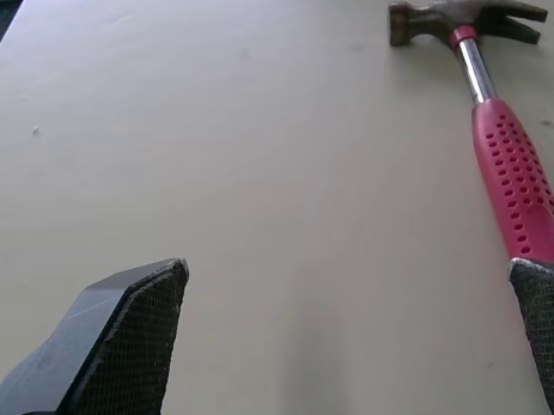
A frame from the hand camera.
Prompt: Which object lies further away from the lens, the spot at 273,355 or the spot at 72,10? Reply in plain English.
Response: It would be the spot at 72,10.

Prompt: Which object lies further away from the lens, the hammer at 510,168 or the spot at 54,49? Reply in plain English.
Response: It would be the spot at 54,49.

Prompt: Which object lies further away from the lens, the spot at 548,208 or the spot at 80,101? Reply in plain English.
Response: It would be the spot at 80,101.

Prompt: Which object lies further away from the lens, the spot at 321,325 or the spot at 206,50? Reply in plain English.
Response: It would be the spot at 206,50.

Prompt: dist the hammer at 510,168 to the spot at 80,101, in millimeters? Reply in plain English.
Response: It's about 210 mm.

